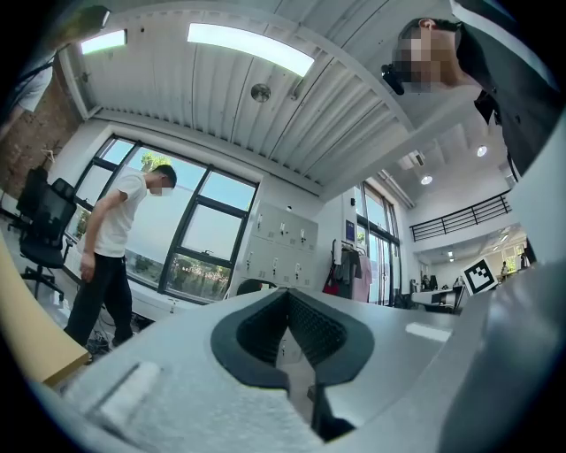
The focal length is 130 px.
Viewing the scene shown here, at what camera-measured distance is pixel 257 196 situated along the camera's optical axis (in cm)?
209.5

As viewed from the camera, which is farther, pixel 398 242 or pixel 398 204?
pixel 398 204

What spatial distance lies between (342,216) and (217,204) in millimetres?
2545

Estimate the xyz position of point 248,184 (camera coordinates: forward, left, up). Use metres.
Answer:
(2.411, 0.675, 0.726)

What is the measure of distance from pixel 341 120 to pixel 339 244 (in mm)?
1909

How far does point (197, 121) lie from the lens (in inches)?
63.63

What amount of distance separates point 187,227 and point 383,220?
19.251 feet

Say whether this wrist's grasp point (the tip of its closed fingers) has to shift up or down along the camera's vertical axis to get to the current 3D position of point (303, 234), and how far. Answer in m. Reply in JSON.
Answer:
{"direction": "down", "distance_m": 0.088}

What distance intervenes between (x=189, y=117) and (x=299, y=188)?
2.293 meters

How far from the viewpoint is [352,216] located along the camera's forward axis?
3.035 meters

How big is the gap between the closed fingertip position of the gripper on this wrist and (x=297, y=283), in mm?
1523

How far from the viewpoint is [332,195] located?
8.307 ft

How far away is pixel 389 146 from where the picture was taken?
1.374 metres

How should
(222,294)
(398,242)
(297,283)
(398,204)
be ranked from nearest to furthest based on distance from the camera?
(297,283) < (222,294) < (398,242) < (398,204)

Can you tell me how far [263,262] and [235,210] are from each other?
1.135 m

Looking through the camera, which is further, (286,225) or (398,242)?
(398,242)

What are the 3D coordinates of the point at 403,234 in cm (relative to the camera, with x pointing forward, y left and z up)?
(463.2, -510.0, -50.9)

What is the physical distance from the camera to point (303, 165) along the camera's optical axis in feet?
7.541

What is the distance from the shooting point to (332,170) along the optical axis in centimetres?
225.2

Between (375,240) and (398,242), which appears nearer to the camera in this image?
(375,240)

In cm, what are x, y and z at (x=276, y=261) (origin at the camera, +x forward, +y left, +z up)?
(144.2, 9.5, -42.4)

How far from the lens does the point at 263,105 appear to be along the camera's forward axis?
1393 millimetres

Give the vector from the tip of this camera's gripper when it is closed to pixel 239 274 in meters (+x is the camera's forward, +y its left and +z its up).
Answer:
(1.118, 0.457, -0.455)

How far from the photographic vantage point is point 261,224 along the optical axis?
148.6 centimetres

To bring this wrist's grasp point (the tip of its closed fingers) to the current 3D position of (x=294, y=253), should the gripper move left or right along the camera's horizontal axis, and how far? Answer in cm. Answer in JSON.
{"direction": "right", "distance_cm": 11.2}

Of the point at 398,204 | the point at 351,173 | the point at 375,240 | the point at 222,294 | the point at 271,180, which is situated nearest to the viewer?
the point at 222,294

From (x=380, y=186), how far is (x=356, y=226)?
314.7cm
